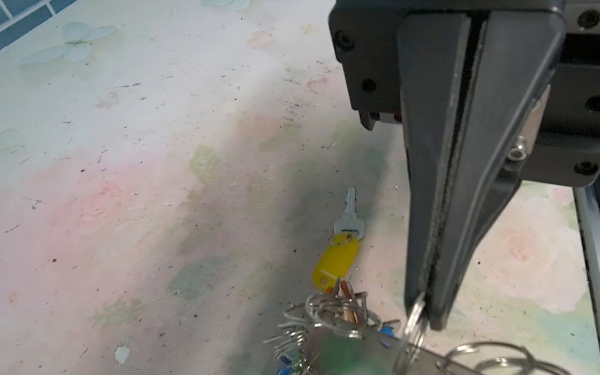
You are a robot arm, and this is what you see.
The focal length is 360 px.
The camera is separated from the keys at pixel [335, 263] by 27.0 cm.
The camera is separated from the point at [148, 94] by 45.7 cm.
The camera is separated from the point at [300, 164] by 34.9 cm.
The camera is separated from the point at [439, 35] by 10.1 cm.
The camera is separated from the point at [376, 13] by 11.4 cm.
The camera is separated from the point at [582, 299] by 22.4 cm.
